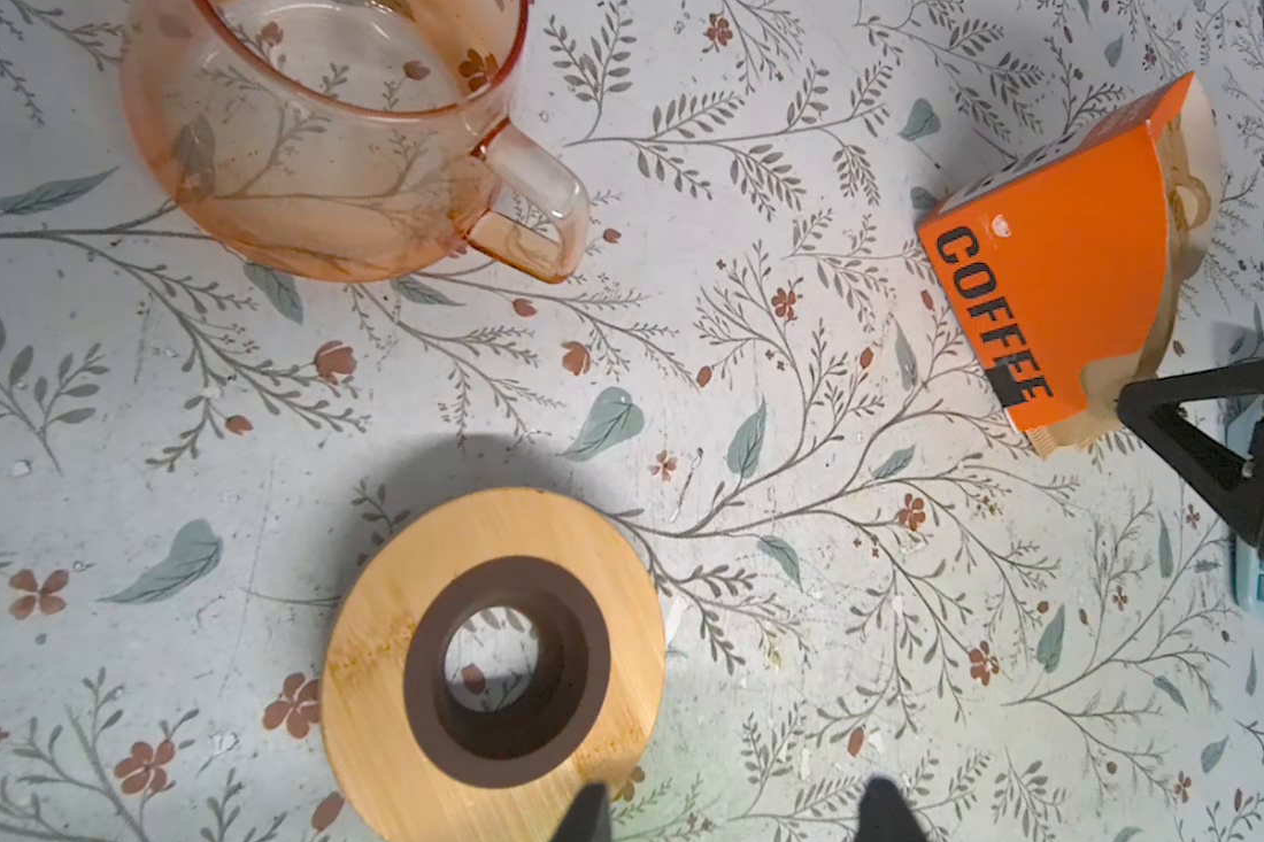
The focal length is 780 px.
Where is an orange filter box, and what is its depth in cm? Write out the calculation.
Position in the image: (1065, 248)
Edges: (1054, 156), (1159, 359)
Apparent size = √((1159 - 1054)² + (359 - 156)²) = 229 px
Actual size ≈ 9.1 cm
Depth = focal length · actual size / apparent size = 780 · 9.1 / 229 = 31.0 cm
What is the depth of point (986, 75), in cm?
42.4
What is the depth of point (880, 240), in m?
0.366
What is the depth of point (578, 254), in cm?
22.2
